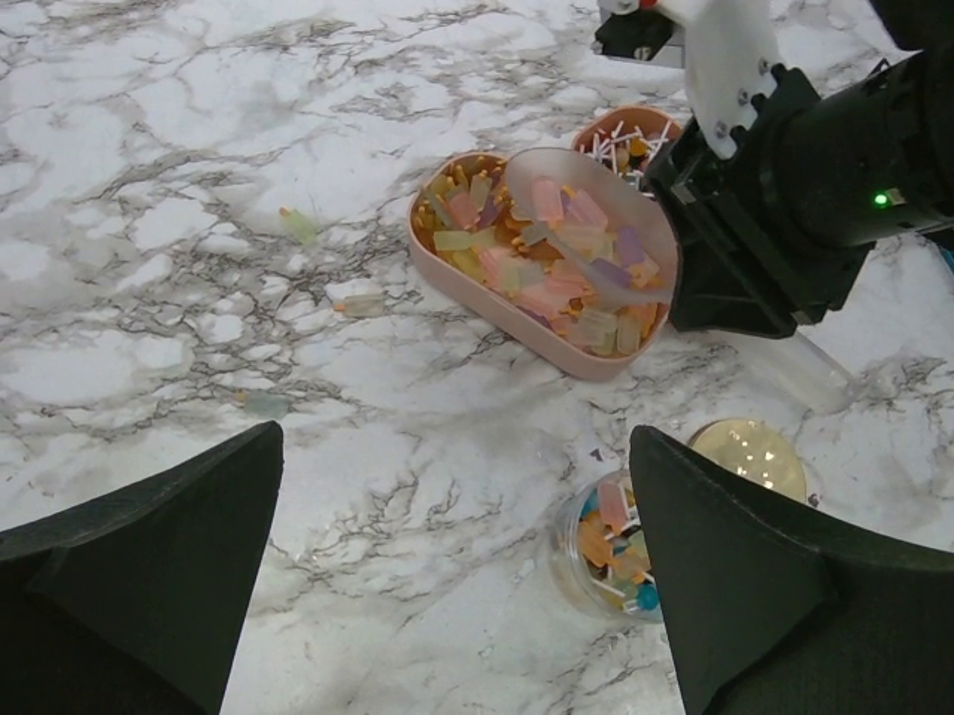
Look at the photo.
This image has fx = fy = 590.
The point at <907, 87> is 25.9cm above the work surface.
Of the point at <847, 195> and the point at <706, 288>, the point at <847, 195> is higher.
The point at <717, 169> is 21.4cm above the work surface.
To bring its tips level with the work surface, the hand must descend 23.4cm.
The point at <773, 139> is 21.7cm above the work surface.
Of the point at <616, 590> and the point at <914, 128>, the point at <914, 128> is higher.
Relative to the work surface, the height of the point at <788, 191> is 21.3cm.
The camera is 38.0cm above the work surface.
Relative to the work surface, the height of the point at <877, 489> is 0.0cm.
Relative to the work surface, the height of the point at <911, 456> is 0.0cm.
